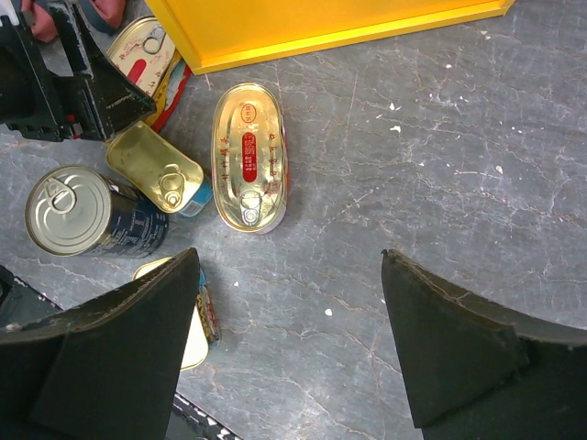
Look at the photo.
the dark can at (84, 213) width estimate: 6.7 centimetres
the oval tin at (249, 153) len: 14.7 centimetres
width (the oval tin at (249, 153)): 7.2 centimetres
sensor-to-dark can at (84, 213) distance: 28.4 centimetres
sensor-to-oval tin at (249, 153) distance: 34.7 centimetres
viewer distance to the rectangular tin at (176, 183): 34.0 centimetres
